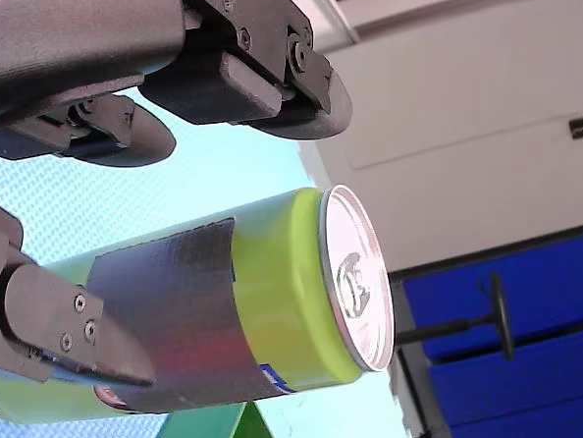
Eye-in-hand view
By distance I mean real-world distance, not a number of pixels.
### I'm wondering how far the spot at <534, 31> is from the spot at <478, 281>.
1.06 metres

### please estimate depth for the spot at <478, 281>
2.63 metres

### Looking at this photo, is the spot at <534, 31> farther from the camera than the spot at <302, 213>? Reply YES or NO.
YES

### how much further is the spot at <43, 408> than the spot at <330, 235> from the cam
0.03 metres

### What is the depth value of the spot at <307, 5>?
2.47 metres

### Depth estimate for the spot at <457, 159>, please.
2.43 metres

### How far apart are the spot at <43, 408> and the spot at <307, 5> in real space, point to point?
2.45 metres

